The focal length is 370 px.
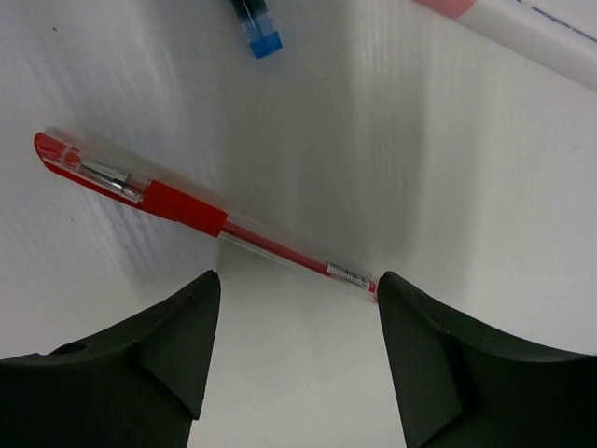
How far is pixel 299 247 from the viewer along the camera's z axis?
0.15 meters

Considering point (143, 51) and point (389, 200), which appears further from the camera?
point (389, 200)

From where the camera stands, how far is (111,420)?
0.07 metres

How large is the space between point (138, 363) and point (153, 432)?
0.02 metres

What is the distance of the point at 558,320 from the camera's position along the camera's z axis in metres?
0.19

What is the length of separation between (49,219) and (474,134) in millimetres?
164

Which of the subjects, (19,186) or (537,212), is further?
(537,212)

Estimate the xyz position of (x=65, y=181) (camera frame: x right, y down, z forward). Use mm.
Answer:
(-86, -17, 130)

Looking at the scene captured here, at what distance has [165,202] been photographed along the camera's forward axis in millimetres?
132

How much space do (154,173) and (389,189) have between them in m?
0.09

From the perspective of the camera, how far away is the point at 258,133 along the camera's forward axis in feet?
0.43

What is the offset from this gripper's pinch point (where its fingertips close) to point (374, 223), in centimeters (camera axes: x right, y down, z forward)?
(3.2, -2.4, 0.4)

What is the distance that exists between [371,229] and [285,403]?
115 mm

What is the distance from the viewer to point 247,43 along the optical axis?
0.12 meters

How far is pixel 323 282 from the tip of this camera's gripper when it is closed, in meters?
0.02

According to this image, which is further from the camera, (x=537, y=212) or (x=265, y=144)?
(x=537, y=212)

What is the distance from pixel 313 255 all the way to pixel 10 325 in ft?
0.44

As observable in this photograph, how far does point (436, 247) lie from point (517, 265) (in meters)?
0.04

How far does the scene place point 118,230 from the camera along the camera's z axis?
142 mm

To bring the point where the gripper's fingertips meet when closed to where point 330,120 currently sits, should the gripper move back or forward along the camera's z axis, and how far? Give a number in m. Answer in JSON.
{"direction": "back", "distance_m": 0.018}

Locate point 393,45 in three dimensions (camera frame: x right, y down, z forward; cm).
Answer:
(2.9, -6.1, 12.1)

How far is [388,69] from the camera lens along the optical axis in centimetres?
12.4

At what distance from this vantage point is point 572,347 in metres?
0.21

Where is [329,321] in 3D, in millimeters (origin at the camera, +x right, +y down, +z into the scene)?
(12, 45, 176)

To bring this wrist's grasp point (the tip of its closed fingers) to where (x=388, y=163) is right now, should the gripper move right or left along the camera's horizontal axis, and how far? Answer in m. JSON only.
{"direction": "right", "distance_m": 0.035}
